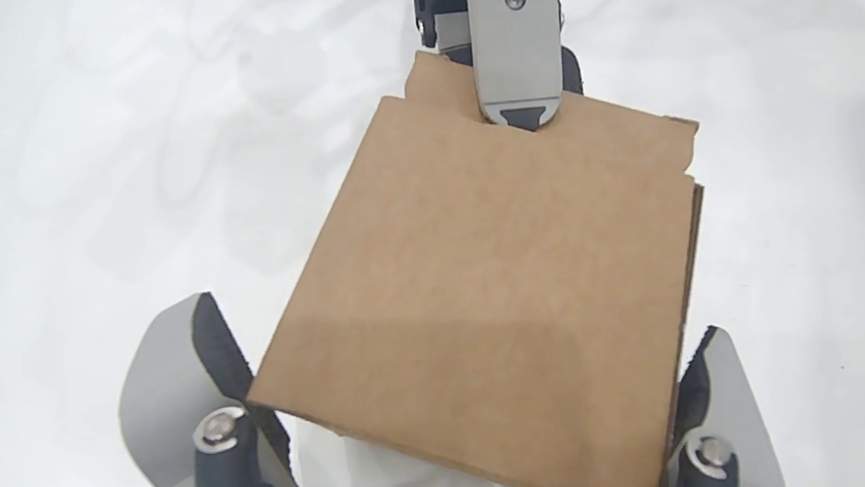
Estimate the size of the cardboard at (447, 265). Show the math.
Actual span ≈ 8.4 cm
Opposite edges: (320, 232), (683, 327)
Span in pixels = √((683 - 320)² + (327 - 232)²) = 375 px
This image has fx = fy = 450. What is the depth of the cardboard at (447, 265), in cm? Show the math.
Depth = focal length · actual span / span in pixels = 450 · 8.4 / 375 = 10.1 cm
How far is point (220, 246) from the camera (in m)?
0.183
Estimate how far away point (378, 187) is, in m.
0.105
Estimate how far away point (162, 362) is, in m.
0.085
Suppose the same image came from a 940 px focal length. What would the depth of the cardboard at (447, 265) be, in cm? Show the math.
Depth = focal length · actual span / span in pixels = 940 · 8.4 / 375 = 21.1 cm
